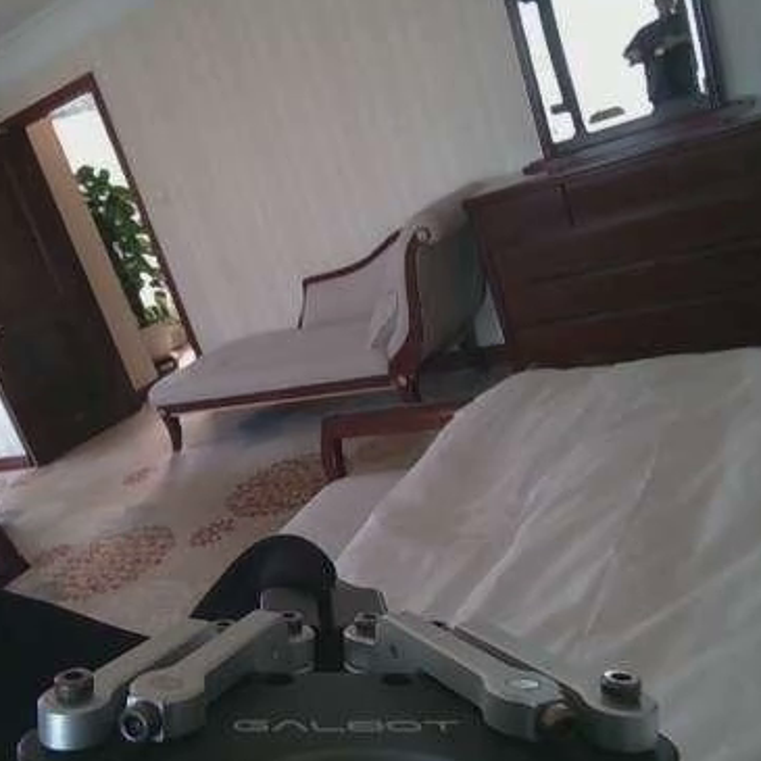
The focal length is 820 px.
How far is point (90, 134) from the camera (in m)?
5.229
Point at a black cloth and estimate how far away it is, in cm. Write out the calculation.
Pixel: (670, 74)
Edge pixels: (651, 23), (676, 98)
Apparent size = sqrt((676 - 651)^2 + (98 - 23)^2) = 79 px
Real size: about 29.2 cm
Depth = focal length * real size / apparent size = 820 * 29.2 / 79 = 303.1 cm
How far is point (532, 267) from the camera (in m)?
3.213
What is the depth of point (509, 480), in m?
1.455
